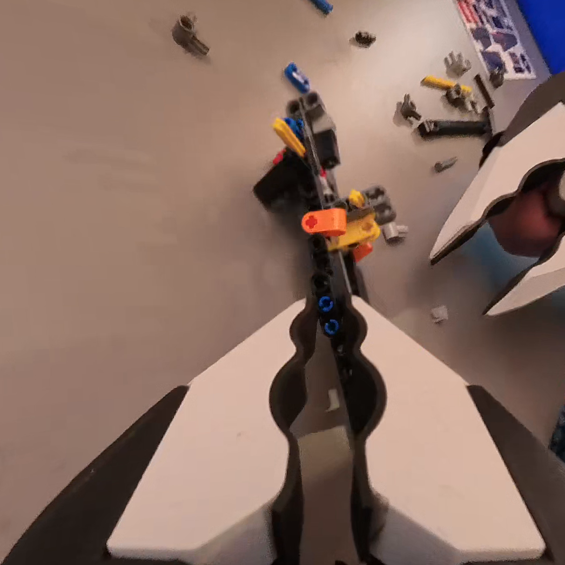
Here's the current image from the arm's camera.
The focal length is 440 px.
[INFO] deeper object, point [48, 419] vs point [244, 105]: Point [244, 105]
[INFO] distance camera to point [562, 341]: 34 cm
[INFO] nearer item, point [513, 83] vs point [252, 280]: Point [252, 280]
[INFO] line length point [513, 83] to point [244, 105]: 38 cm
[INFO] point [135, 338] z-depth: 15 cm
